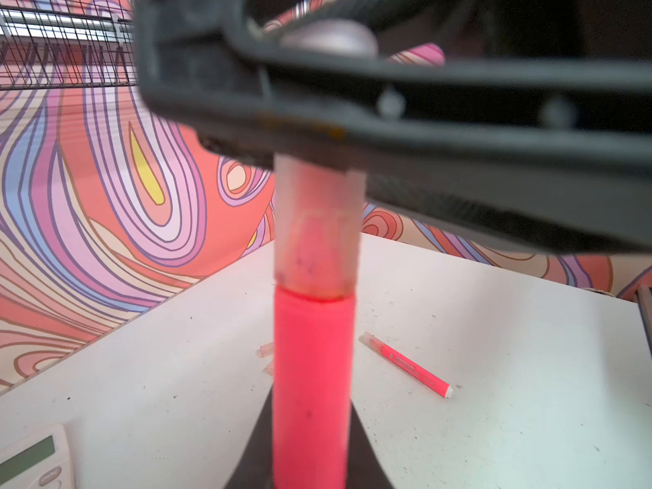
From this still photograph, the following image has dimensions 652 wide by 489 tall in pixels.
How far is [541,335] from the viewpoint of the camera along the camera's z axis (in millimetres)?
436

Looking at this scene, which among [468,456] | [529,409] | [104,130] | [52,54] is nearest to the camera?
[468,456]

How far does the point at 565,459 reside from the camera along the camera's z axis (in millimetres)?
299

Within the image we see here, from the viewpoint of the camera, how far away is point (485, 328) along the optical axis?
1.477 feet

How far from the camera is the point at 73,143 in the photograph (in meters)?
0.418

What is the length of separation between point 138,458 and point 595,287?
78.2 centimetres

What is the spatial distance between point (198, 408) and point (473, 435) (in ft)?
1.088

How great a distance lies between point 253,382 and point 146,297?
33.5 centimetres

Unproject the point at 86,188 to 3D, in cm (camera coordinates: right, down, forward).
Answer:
(-41.6, -9.0, 44.2)

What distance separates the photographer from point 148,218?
528 mm

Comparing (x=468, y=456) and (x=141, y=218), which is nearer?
(x=468, y=456)

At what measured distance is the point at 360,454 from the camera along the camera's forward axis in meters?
0.065

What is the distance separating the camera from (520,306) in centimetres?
48.9

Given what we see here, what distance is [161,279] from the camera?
571mm

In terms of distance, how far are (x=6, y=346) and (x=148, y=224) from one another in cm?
27.0

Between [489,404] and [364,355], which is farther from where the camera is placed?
[364,355]

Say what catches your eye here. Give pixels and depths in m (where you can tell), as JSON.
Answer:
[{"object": "capped pink pen", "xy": [406, 365], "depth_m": 0.387}, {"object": "pale translucent pen cap", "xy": [317, 228]}, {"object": "pink-red pen", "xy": [310, 381]}]

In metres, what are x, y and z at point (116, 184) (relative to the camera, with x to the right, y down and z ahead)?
(-0.388, -0.104, 0.476)
